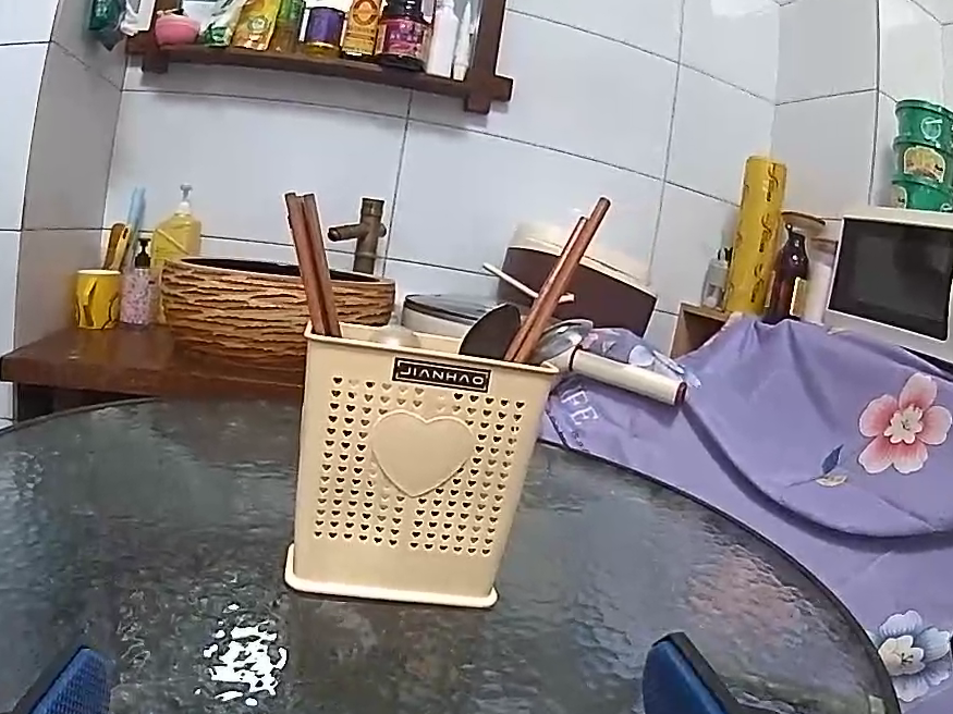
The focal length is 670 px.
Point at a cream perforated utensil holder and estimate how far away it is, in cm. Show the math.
Pixel: (420, 466)
Opposite edges: (299, 455), (522, 478)
Span in pixels = sqrt((522 - 299)^2 + (478 - 455)^2) = 224 px
True span ≈ 13.1 cm
Distance = focal length * true span / span in pixels = 670 * 13.1 / 224 = 39.2 cm
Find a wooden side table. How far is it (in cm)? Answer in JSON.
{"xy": [119, 362], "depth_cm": 92.3}
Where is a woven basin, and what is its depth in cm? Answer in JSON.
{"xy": [260, 297], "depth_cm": 91.6}
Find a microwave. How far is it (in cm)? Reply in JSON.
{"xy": [925, 275], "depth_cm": 80.0}
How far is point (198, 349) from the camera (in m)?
1.001
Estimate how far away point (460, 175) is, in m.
1.301
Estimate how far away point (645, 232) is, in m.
1.373
